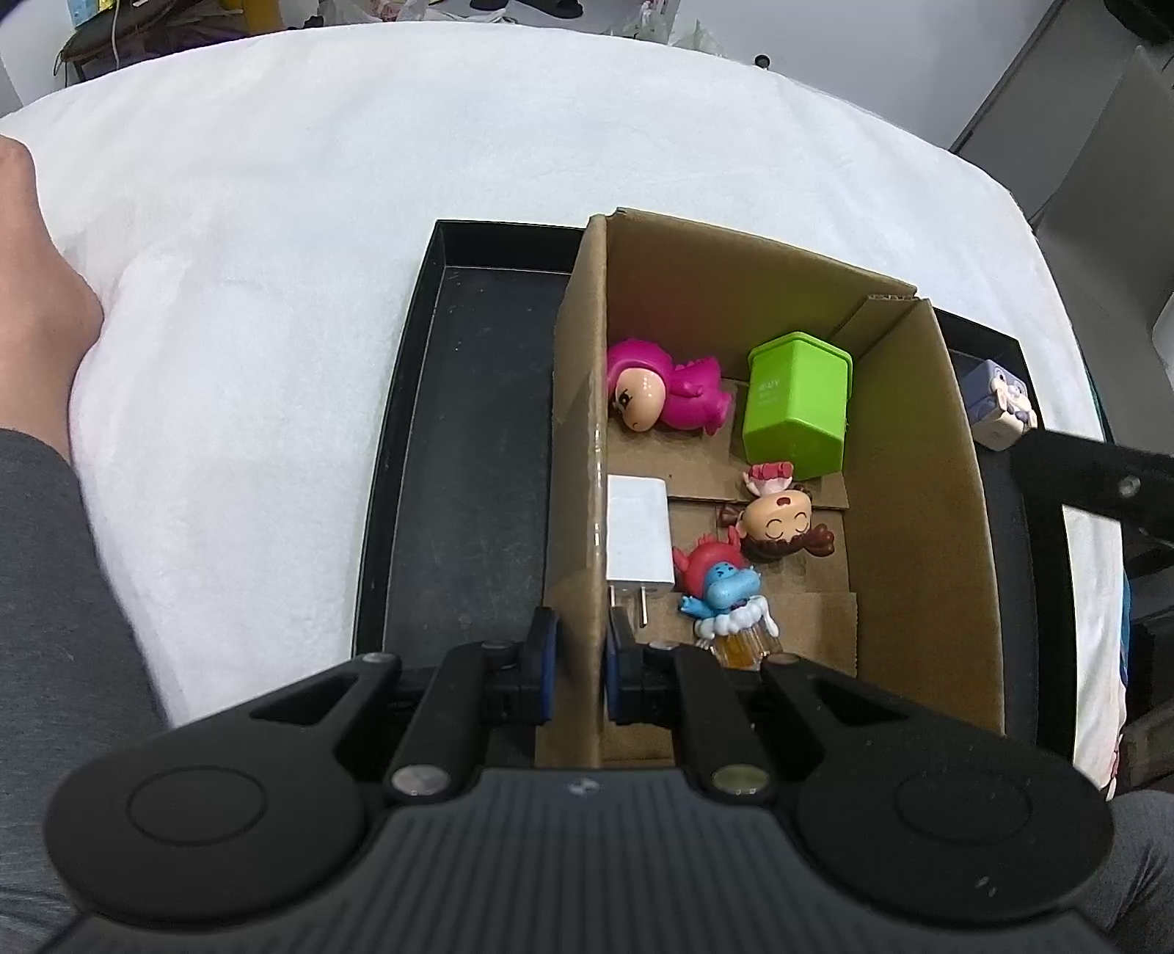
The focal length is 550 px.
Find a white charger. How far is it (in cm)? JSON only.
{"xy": [637, 532], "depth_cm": 21.8}
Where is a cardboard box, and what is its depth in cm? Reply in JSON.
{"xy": [916, 454], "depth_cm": 20.8}
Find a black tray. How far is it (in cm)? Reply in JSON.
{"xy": [469, 454], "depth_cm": 25.2}
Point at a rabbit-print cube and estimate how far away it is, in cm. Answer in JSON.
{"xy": [1001, 400], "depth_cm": 27.0}
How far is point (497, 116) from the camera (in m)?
0.353
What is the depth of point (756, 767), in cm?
6.0
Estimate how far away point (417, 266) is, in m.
0.290
